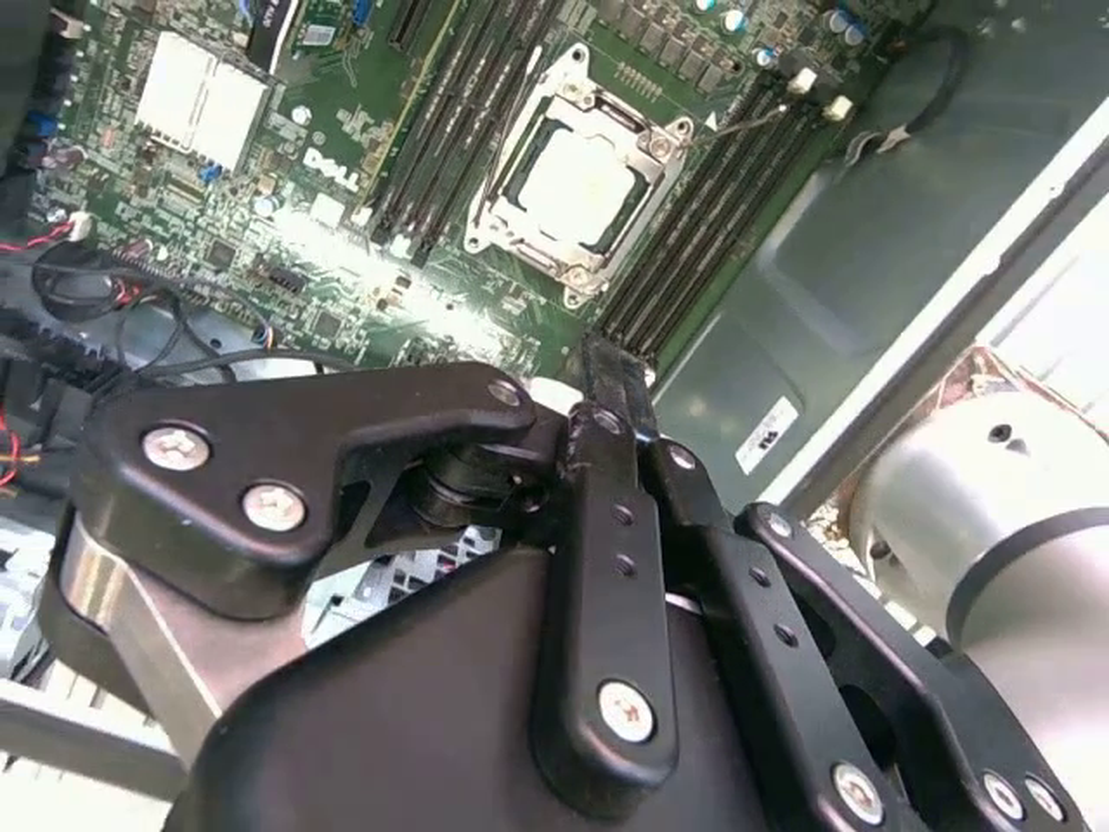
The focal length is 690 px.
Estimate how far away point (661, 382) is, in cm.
36.7
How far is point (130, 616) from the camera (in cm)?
6.8
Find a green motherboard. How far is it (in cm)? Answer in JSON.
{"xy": [302, 155], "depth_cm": 31.3}
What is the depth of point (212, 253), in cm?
33.2
